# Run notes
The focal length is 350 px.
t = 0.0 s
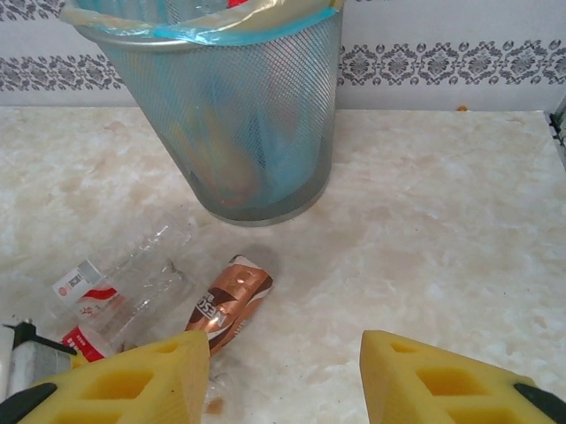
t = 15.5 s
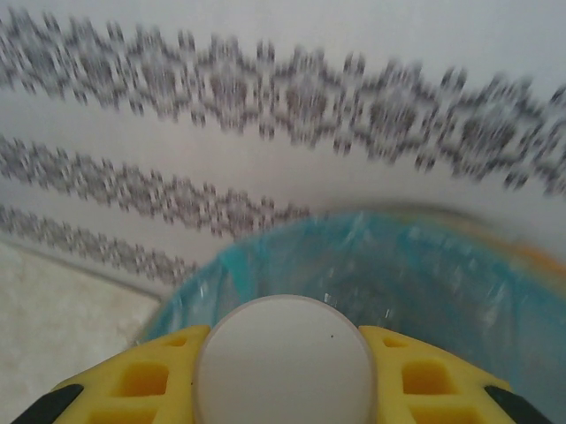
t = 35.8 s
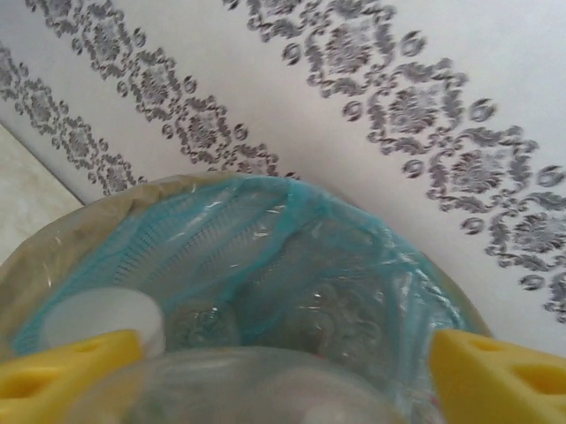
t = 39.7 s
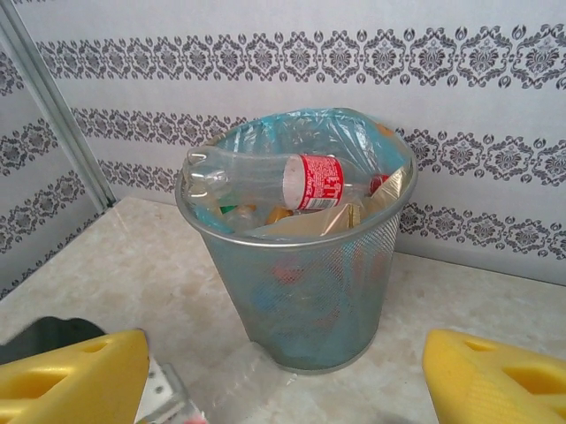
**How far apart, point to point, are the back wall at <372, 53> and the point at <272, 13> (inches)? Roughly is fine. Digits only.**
6

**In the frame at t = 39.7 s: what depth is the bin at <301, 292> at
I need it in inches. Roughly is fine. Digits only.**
14

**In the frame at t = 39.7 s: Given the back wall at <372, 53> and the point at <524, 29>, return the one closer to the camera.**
point at <524, 29>

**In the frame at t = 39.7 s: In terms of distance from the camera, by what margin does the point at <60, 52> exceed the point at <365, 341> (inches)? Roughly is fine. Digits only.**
8

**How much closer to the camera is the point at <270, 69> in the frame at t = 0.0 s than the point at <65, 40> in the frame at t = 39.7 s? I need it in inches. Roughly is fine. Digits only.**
14

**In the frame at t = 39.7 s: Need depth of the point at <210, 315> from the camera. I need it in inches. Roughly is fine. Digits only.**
23

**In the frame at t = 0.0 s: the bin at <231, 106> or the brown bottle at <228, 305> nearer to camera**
bin

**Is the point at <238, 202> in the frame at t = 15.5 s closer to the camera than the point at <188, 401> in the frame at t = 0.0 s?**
no

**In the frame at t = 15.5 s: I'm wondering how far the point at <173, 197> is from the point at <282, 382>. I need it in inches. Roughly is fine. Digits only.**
12

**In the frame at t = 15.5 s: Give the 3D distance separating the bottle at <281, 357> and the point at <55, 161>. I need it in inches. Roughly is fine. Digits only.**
16

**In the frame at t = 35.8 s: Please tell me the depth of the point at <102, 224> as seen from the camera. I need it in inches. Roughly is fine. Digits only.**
5

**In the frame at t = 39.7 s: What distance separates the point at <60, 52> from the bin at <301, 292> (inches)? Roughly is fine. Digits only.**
27

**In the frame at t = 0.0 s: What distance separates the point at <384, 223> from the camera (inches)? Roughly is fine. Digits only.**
18

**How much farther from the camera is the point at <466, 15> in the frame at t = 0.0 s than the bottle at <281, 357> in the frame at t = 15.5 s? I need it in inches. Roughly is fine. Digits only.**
16

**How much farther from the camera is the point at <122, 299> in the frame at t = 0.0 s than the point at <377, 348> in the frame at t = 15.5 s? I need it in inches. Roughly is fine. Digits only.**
13

